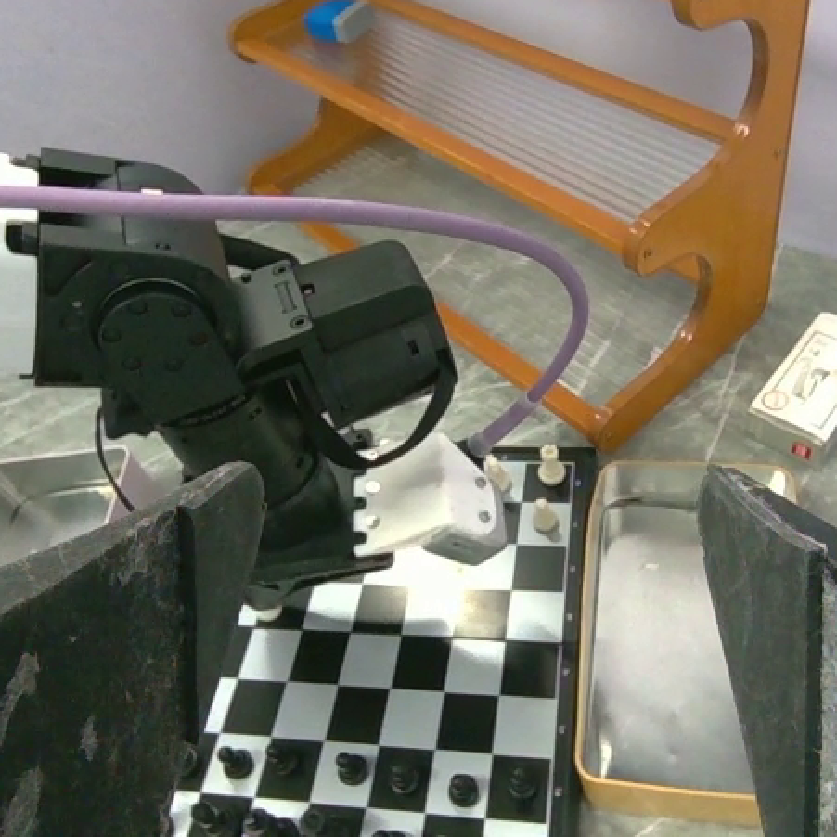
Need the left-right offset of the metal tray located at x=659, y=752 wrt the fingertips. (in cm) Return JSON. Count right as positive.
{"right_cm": 9}
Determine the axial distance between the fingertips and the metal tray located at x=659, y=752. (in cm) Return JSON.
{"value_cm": 5}
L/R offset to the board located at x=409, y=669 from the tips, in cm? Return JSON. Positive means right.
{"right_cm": -5}
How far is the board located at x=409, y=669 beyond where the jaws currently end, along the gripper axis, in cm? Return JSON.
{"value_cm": 9}
